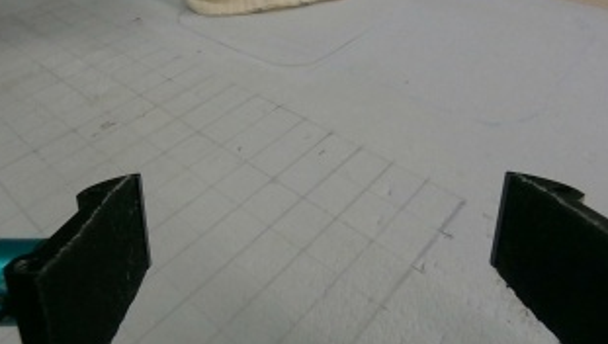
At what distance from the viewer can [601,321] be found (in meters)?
0.074

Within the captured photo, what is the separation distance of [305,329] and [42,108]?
0.217 m

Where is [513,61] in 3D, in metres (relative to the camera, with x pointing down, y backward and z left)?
(-0.074, -0.296, -0.140)

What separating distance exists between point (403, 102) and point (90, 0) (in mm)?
303

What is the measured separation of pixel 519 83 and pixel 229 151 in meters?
0.188

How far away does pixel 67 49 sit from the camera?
1.022 ft

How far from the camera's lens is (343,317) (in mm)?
159

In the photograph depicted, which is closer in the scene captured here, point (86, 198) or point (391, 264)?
point (86, 198)

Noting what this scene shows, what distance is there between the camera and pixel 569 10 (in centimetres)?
35.3

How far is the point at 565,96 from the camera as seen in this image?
265 millimetres

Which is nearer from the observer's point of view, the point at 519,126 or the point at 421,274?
the point at 421,274

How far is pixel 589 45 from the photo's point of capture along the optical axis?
0.311 meters

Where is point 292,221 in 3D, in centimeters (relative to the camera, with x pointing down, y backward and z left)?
(2.3, -19.3, 0.6)

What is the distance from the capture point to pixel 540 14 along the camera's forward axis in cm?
34.8

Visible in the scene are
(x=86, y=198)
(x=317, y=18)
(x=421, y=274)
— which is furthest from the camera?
(x=317, y=18)

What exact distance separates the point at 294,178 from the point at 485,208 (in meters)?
0.090

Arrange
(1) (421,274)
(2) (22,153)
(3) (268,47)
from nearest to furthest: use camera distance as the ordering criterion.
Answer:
(1) (421,274)
(2) (22,153)
(3) (268,47)

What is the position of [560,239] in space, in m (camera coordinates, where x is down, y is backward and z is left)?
(0.013, -0.083, -0.048)

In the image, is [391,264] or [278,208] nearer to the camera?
[391,264]

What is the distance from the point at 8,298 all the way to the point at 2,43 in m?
0.344

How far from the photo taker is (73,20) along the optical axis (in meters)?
0.349

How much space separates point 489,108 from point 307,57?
122mm

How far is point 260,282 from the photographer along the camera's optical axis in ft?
0.557
